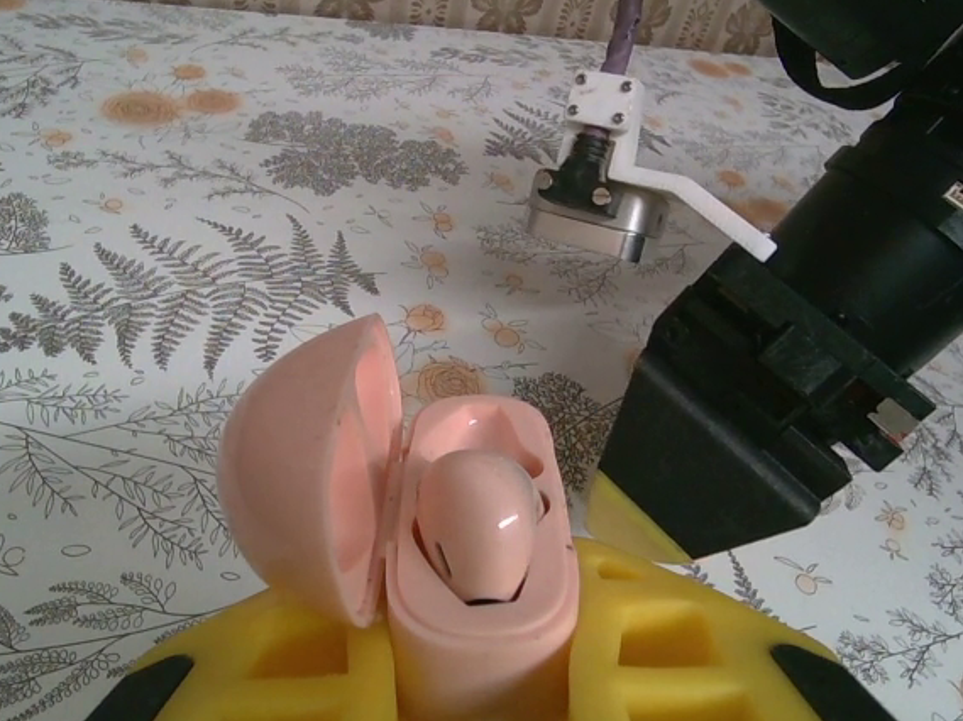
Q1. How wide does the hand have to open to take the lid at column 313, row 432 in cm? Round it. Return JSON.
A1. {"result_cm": 2}

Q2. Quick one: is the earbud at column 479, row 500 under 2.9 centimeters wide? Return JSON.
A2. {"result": true}

